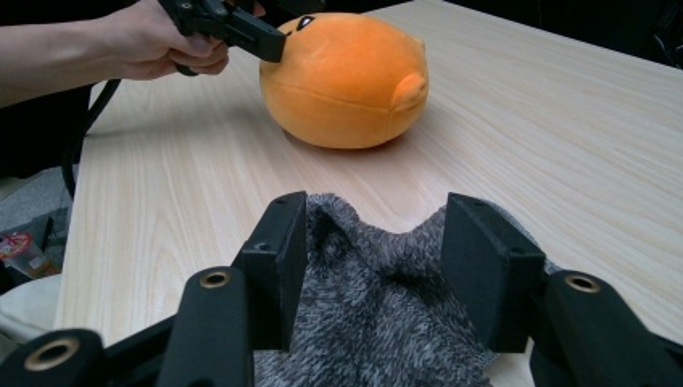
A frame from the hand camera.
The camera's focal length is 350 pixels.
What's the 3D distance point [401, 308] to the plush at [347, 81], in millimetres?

164

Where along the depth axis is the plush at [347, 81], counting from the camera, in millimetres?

256

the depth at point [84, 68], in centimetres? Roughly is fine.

31

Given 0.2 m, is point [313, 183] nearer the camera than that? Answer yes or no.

no

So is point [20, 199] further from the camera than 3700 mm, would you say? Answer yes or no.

no

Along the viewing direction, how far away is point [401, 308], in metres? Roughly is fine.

0.17

